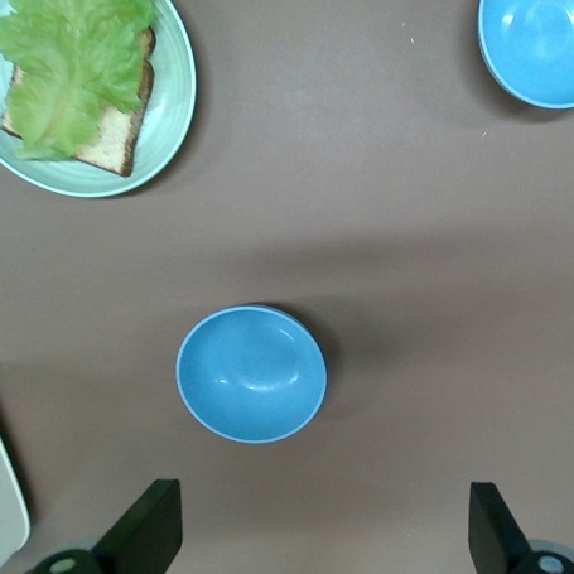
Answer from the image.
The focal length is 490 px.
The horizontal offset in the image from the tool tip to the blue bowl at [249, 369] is 10 cm left.
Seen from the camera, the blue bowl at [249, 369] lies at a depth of 49 cm.
